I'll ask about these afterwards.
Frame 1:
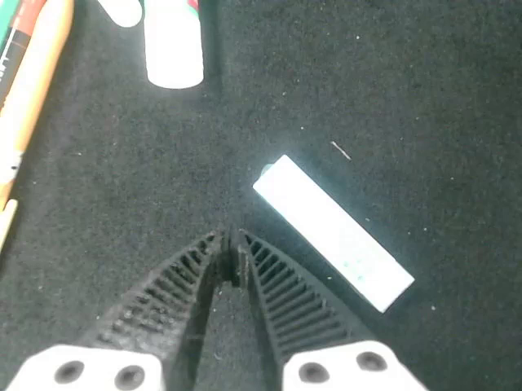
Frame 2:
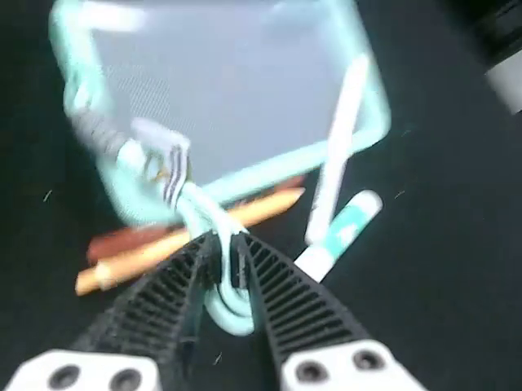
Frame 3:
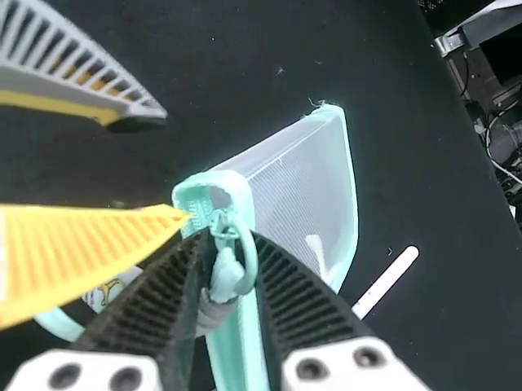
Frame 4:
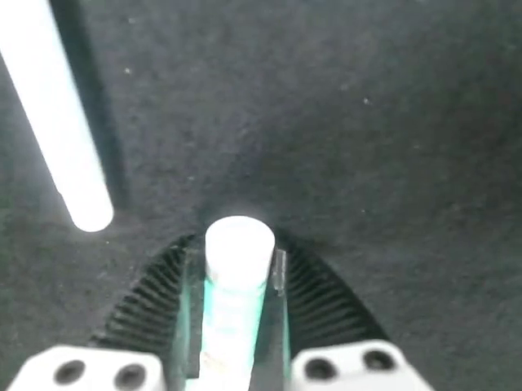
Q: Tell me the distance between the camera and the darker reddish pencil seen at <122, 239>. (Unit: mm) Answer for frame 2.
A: The darker reddish pencil seen at <122, 239> is at a depth of 207 millimetres.
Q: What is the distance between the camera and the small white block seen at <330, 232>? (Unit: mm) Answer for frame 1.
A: The range from the camera to the small white block seen at <330, 232> is 124 millimetres.
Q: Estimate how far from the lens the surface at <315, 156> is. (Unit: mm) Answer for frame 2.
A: Seen from the camera, the surface at <315, 156> lies at a depth of 278 millimetres.
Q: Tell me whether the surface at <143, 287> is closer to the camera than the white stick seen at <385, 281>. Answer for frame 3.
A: yes
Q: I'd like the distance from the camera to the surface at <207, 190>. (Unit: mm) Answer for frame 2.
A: The range from the camera to the surface at <207, 190> is 236 millimetres.
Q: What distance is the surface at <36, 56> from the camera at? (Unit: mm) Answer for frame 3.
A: In camera coordinates, the surface at <36, 56> has a depth of 93 millimetres.
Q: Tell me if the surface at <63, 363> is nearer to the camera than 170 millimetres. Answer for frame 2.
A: yes
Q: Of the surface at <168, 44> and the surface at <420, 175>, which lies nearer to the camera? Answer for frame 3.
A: Of the surface at <168, 44> and the surface at <420, 175>, the camera is closer to the surface at <168, 44>.
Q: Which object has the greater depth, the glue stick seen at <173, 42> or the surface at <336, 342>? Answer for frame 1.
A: Given the glue stick seen at <173, 42> and the surface at <336, 342>, the farther one from the lens is the glue stick seen at <173, 42>.
